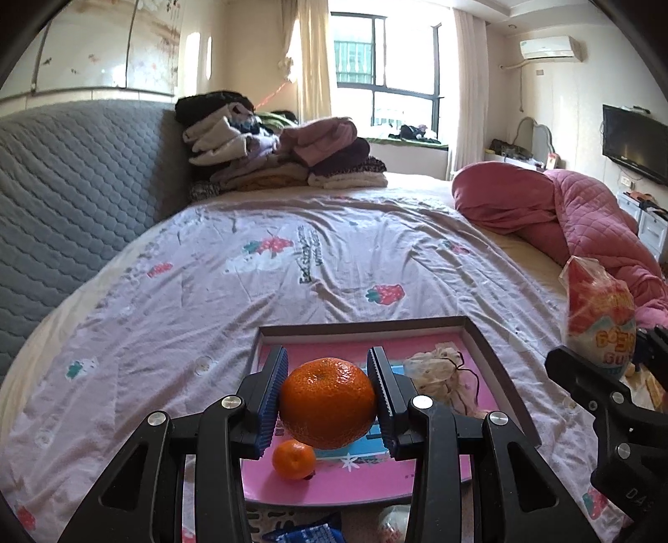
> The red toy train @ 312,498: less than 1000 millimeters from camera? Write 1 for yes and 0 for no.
no red toy train in view
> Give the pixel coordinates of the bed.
334,267
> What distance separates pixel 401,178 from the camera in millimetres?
1367
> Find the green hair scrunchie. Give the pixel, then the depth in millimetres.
not in the image
